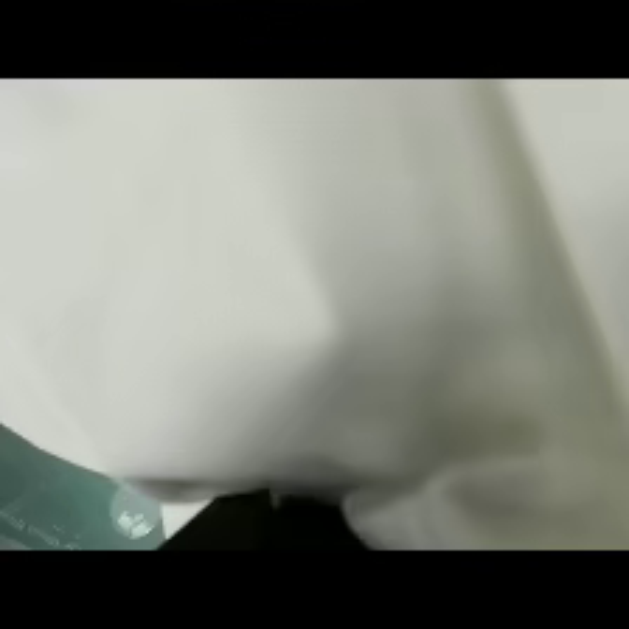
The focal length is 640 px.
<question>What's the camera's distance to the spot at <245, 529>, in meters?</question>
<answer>0.140 meters</answer>
